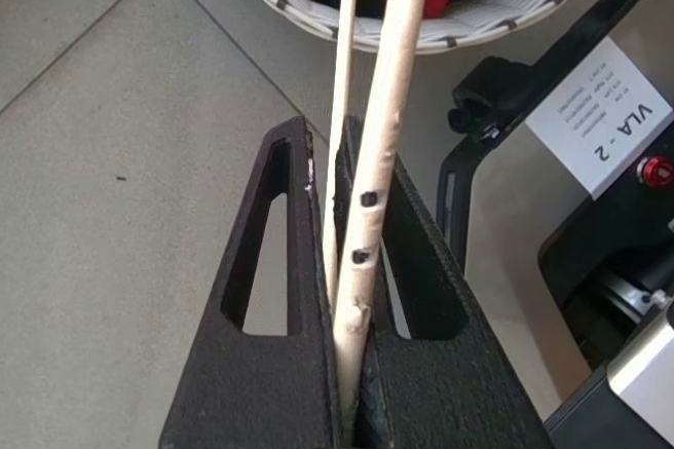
> Between the round white woven laundry basket seen at [507, 6] and the white label seen at [603, 114], which is further from where the shot was taken?
The white label, by depth.
> The white label seen at [603, 114]: how wide?
It measures about 10.5 centimetres.
